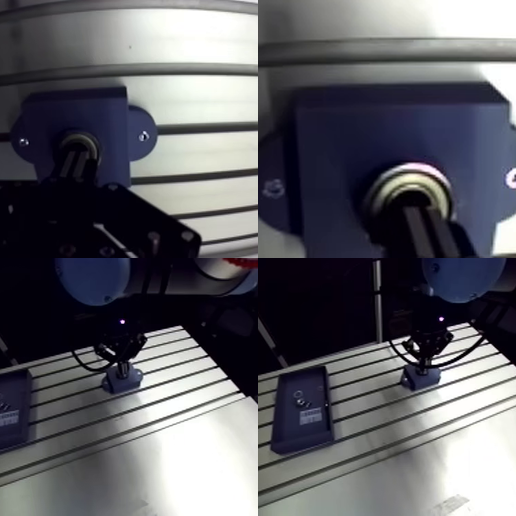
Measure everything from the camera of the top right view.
Could you tell me how far apart the bearing near (406, 169) and the housing near (352, 148) really are? In cm, please.
2.0 centimeters
Depth reading at the housing near (352, 148)? In cm, please.
17.9 centimeters
How far back from the lens is the bearing near (406, 169)? In cm, please.
18.0 centimeters
How far into the scene is point (356, 86), counting from the camera? In cm, please.
19.0 centimeters
Estimate the distance between the camera and point (373, 22). In cm, please.
18.7 centimeters
